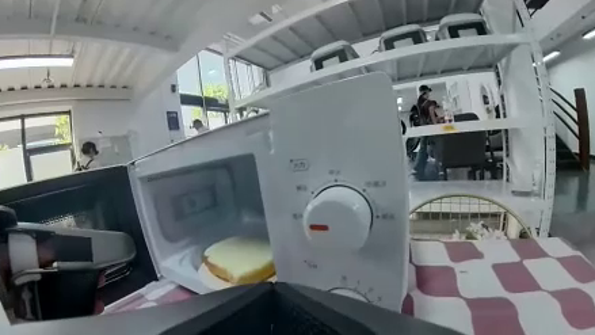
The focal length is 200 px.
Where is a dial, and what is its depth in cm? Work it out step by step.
Pixel: (335, 217)
Endpoints: (304, 211), (371, 223)
Size in the image = sqrt((371 - 304)^2 + (223 - 211)^2) = 68 px
Physical size ≈ 3.7 cm
Distance from the camera = focal length * physical size / size in the image = 200 * 3.7 / 68 = 10.9 cm
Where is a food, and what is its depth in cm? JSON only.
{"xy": [239, 258], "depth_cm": 25.4}
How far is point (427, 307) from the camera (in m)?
0.202
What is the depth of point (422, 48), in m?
0.822
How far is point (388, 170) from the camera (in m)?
0.100
